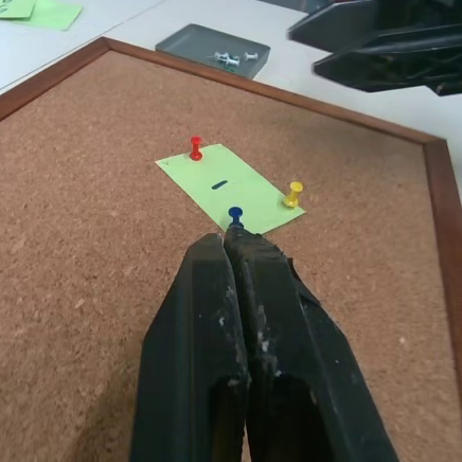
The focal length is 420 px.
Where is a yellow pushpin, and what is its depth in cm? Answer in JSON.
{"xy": [296, 187], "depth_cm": 21.9}
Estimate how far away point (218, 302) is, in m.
0.066
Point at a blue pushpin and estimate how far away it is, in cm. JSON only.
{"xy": [235, 212], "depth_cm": 20.2}
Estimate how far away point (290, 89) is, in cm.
37.1
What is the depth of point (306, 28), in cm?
24.5
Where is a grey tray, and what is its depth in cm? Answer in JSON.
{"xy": [195, 42], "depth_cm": 41.1}
